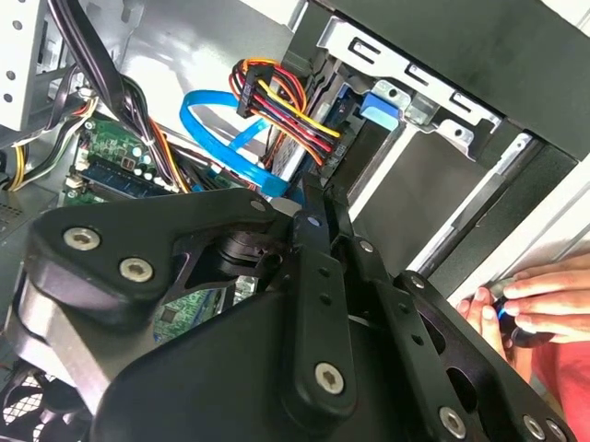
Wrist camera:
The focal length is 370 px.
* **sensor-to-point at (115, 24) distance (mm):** 228
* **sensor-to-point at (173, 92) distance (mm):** 308
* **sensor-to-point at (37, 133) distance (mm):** 237
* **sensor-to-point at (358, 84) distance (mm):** 160
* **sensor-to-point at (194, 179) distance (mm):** 273
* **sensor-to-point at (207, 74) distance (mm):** 300
